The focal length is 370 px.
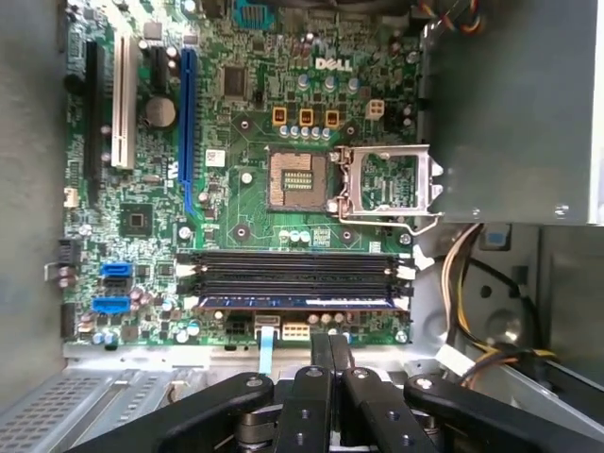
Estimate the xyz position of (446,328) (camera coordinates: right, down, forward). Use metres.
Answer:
(0.112, 0.076, 0.289)

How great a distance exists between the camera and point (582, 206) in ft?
0.447

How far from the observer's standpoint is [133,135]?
24.8 centimetres

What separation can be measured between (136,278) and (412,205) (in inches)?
7.91

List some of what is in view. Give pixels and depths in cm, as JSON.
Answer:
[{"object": "ram", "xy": [300, 304], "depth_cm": 24.6}, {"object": "socket", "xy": [298, 177], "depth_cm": 26.3}, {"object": "green motherboard", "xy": [246, 208], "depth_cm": 26.2}]

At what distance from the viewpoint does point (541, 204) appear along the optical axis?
0.516ft

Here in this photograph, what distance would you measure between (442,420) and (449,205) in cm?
16.3

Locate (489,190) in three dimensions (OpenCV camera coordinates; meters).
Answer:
(0.098, -0.021, 0.195)

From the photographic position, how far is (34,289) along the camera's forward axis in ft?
0.740

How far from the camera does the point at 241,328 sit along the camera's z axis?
255 millimetres

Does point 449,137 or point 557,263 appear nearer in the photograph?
point 449,137

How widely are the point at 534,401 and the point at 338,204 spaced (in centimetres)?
16.7

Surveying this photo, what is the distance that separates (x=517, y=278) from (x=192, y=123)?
0.270m

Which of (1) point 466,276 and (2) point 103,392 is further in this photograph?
(1) point 466,276

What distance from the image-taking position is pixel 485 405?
0.096 m

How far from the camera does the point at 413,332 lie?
0.937 feet

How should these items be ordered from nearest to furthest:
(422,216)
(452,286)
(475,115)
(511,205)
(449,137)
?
1. (511,205)
2. (475,115)
3. (449,137)
4. (422,216)
5. (452,286)

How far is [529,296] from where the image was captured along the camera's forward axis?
29.1 centimetres
